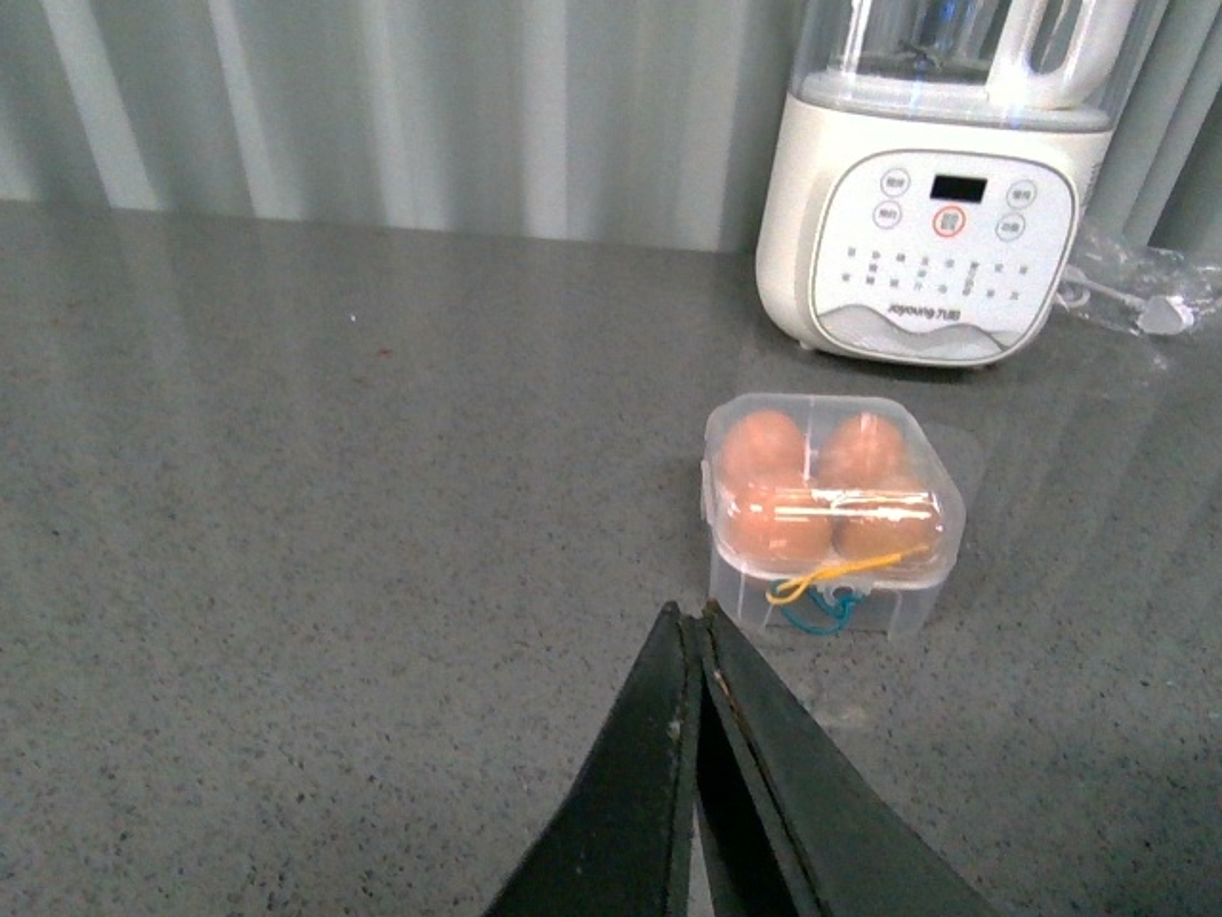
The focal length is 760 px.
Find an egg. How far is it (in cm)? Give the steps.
Position in the image: (888, 520)
Endpoints: (837, 523), (936, 508)
Apparent size = sqrt((936 - 837)^2 + (523 - 508)^2) = 100 px
Physical size: about 3.7 cm
Distance = focal length * physical size / apparent size = 760 * 3.7 / 100 = 28.1 cm
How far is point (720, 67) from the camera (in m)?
0.667
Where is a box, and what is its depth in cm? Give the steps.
Position in the image: (833, 505)
Endpoints: (703, 509), (962, 521)
Apparent size = sqrt((962 - 703)^2 + (521 - 509)^2) = 259 px
Physical size: about 10.1 cm
Distance = focal length * physical size / apparent size = 760 * 10.1 / 259 = 29.6 cm
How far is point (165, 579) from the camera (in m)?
0.323
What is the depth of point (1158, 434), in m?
0.484
